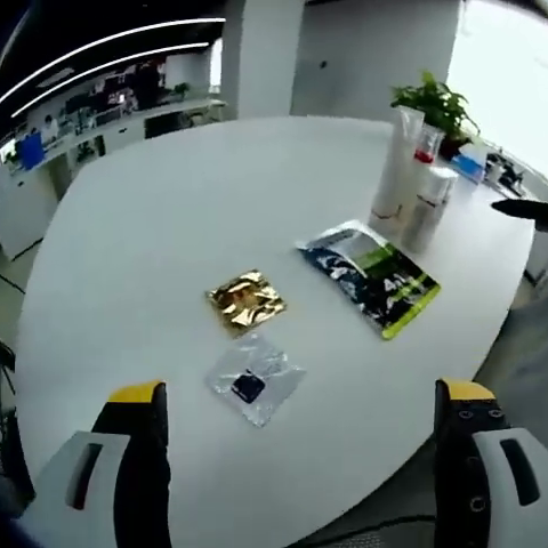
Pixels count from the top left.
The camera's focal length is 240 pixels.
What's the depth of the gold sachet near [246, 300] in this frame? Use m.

0.238

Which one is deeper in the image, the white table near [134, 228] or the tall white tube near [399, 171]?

white table

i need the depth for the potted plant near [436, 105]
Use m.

0.665

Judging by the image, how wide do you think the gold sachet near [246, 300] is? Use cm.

5.9

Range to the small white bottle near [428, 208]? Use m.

0.256

